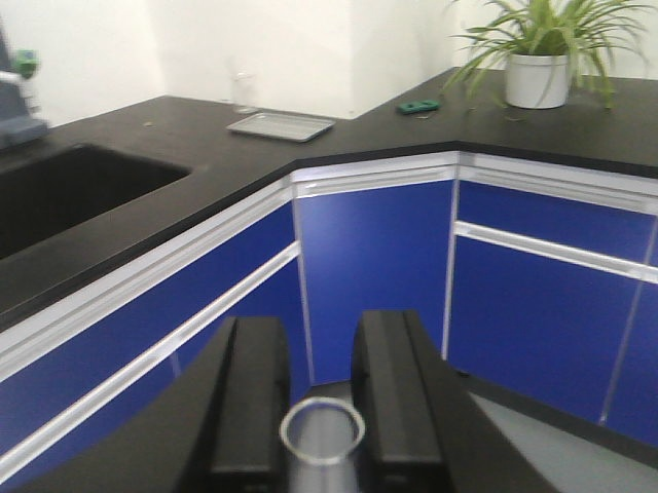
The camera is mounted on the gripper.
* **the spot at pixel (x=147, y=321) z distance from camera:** 0.9 metres.
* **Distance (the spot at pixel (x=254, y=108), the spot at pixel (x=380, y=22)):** 0.4 metres.
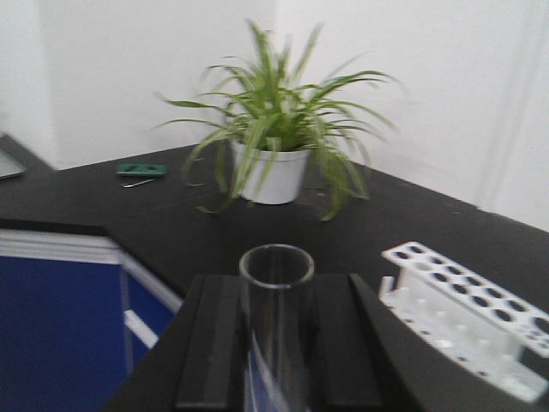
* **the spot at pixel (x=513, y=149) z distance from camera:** 1.0 metres.
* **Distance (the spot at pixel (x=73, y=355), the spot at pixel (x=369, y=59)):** 1.0 metres.
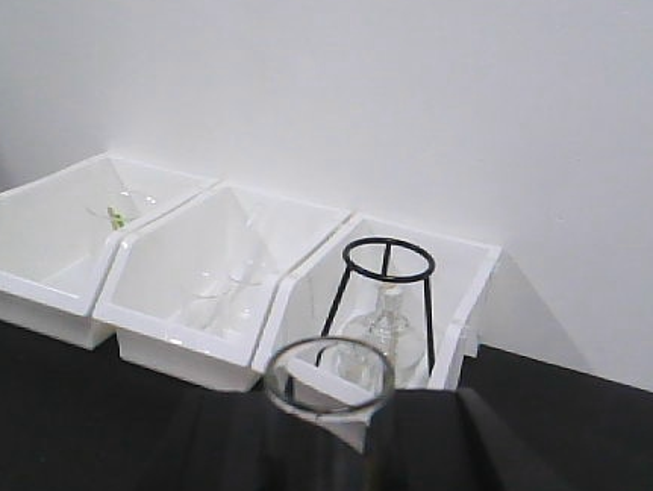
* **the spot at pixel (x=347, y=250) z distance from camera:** 0.7 metres.
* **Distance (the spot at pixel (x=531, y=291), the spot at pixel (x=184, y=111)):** 0.4 metres.
